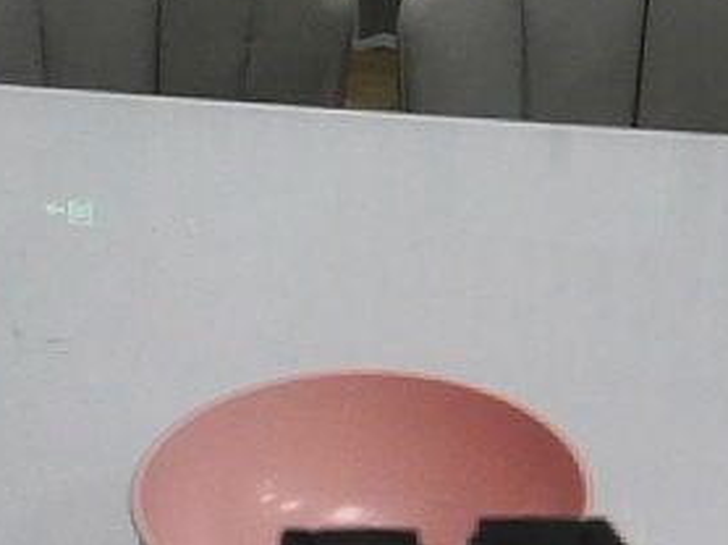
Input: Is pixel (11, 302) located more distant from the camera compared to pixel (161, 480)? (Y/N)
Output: Y
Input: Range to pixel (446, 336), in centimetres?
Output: 59.8 centimetres
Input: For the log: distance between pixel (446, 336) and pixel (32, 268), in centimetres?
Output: 21.9 centimetres
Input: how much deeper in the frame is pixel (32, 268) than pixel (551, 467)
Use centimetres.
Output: 26.2 centimetres
